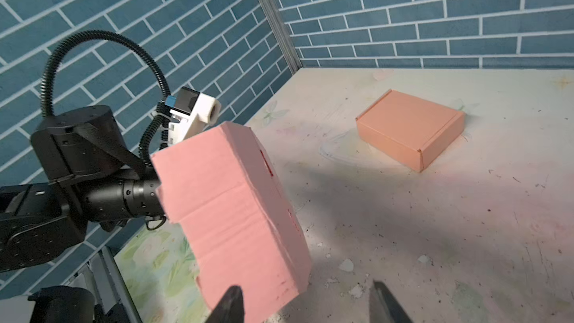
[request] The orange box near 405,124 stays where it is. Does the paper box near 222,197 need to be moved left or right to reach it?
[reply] right
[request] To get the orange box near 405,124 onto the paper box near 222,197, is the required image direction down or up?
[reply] down
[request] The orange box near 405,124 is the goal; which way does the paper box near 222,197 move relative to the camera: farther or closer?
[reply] farther
